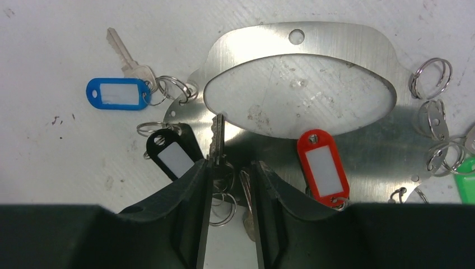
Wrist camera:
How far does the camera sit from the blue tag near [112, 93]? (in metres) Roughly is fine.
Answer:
0.17 metres
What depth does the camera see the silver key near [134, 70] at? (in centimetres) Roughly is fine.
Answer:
17 centimetres
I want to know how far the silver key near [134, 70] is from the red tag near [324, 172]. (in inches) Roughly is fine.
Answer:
6 inches
